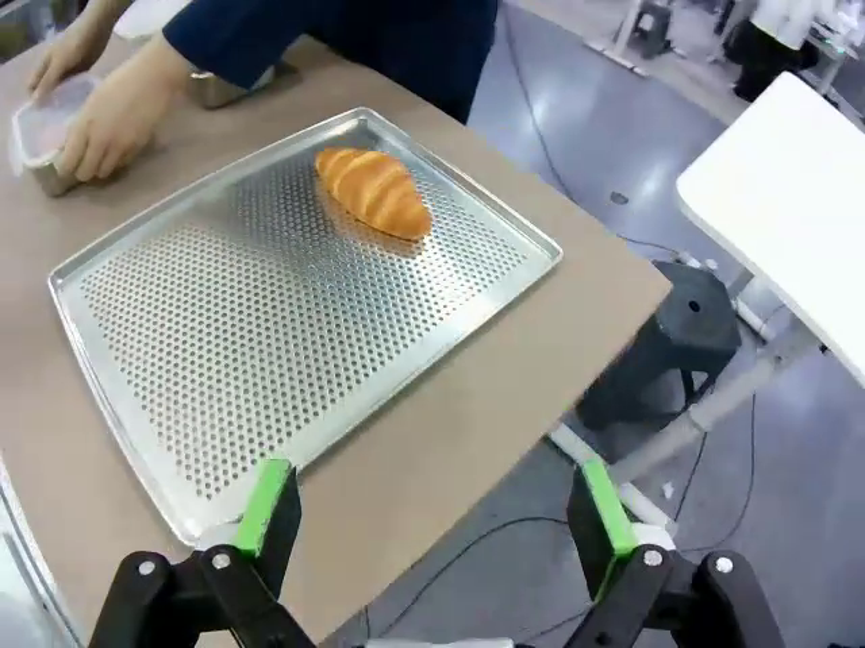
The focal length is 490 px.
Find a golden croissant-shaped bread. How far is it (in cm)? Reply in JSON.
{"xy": [371, 182], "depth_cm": 41.9}
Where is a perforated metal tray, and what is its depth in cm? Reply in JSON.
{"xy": [241, 323], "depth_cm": 37.7}
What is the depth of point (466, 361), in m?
0.386
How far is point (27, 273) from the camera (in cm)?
37.2
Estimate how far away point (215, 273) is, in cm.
39.9
